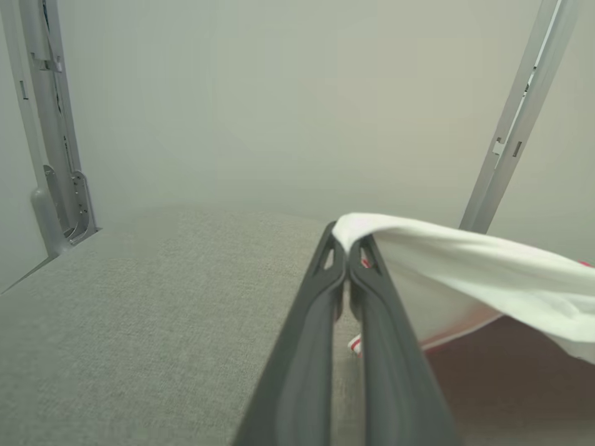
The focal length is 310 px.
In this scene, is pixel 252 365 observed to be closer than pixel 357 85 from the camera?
Yes

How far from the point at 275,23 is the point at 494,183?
590 mm

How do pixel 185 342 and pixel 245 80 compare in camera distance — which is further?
pixel 245 80

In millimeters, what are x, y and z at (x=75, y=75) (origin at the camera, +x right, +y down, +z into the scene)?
(-493, -329, 713)

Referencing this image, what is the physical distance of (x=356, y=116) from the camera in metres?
0.65

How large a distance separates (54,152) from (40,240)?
0.680ft

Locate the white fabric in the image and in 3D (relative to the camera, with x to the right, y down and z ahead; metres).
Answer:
(500,279), at (0.077, 0.022, 0.108)

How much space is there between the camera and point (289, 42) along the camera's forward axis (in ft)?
1.99

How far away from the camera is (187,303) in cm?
28.9

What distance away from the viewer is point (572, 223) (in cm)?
65.8

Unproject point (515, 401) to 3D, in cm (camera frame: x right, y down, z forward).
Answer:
(16.8, 13.9, 21.5)

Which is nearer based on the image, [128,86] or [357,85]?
[357,85]

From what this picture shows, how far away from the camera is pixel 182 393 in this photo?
21.6 cm

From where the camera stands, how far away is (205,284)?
31.3 cm

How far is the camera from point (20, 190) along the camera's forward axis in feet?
2.14

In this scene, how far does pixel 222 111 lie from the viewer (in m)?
0.69

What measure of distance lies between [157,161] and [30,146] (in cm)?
23.3

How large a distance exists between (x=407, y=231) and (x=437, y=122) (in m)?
0.62
